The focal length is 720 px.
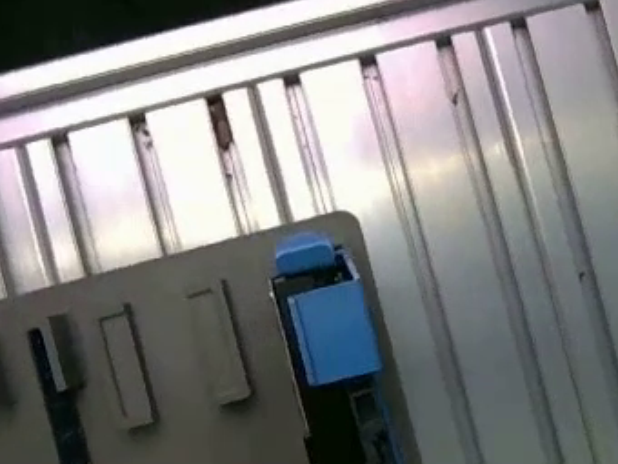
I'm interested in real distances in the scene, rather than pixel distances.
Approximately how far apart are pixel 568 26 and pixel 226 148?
186 millimetres

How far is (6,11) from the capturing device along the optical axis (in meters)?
1.225

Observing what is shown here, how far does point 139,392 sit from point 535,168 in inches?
8.81

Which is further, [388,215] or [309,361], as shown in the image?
[388,215]

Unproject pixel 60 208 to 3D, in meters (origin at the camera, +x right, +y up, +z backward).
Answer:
(-0.123, 0.011, -0.366)

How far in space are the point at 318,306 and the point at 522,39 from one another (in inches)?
9.38

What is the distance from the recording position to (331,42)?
14.53 inches

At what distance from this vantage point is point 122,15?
1219 millimetres

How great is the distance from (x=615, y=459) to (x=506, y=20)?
230mm

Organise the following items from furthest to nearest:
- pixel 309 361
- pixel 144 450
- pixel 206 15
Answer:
1. pixel 206 15
2. pixel 144 450
3. pixel 309 361

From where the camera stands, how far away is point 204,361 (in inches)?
13.67

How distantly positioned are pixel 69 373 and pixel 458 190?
0.207 metres

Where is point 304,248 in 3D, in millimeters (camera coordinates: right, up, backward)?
(-1, -5, -195)

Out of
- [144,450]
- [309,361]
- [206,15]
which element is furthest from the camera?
[206,15]

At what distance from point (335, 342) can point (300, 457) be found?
16.5 cm

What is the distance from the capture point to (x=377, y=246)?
361 millimetres

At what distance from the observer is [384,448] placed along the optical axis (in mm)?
202

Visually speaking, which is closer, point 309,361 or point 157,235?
point 309,361

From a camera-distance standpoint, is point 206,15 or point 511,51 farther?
point 206,15

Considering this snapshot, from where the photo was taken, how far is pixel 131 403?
340 mm

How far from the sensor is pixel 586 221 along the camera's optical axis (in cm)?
36.1

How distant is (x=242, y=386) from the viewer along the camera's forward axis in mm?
338

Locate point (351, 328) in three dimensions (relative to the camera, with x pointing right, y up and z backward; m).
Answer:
(0.012, -0.027, -0.200)
